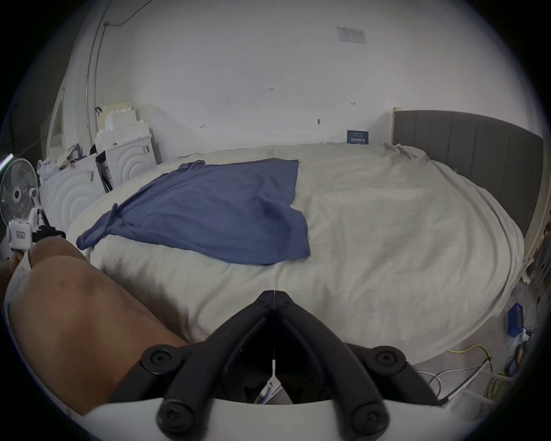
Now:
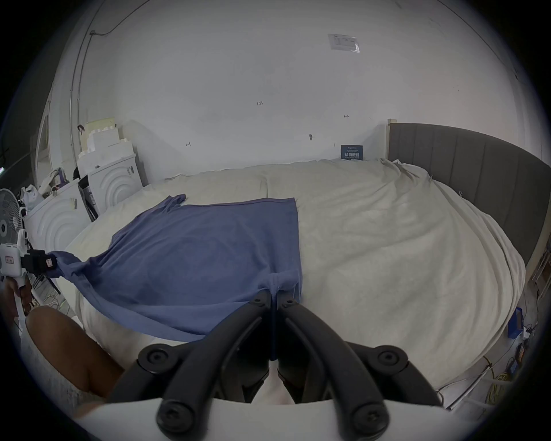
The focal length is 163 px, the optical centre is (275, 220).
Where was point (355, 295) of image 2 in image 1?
[340, 213]
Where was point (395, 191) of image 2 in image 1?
[390, 162]
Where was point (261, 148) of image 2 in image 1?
[271, 130]
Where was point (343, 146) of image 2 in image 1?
[349, 132]
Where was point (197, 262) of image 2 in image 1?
[209, 197]
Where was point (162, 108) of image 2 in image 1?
[178, 92]
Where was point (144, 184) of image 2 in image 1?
[158, 163]
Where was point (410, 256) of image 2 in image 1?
[395, 199]
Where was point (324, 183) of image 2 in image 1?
[325, 155]
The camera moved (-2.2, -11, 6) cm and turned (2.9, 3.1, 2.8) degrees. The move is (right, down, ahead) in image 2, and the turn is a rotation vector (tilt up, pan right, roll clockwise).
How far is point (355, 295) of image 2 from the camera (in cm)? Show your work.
In image 1: (340, 213)
Lens distortion: too large to triangulate
Depth ≈ 20.1 cm
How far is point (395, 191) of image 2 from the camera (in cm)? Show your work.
In image 1: (390, 162)
Lens distortion: too large to triangulate
Depth ≈ 46.0 cm
